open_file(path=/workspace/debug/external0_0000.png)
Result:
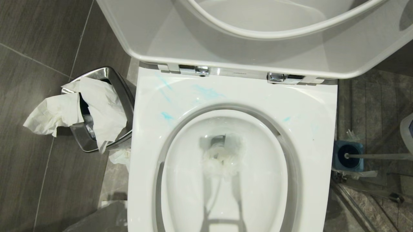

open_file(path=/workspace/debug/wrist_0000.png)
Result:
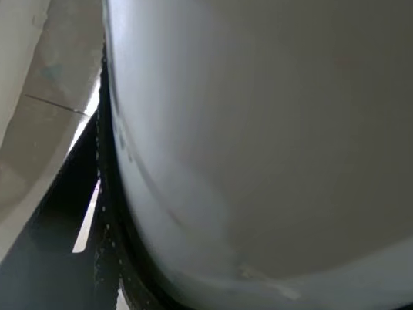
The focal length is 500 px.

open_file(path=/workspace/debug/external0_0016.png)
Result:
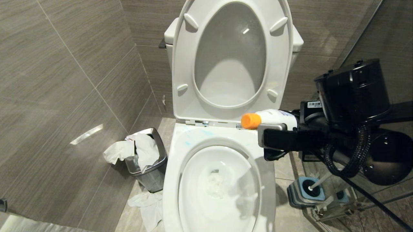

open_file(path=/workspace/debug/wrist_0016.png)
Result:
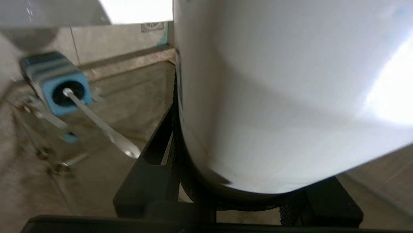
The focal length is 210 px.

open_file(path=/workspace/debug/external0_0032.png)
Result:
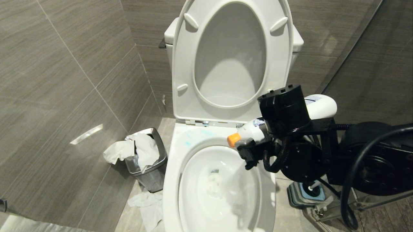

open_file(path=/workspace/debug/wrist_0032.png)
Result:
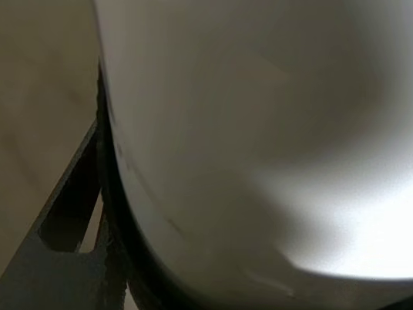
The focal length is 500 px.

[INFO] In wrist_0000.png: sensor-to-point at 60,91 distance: 69.2 centimeters
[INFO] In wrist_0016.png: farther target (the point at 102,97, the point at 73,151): The point at 102,97
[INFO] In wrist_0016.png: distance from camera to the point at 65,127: 48.9 centimeters
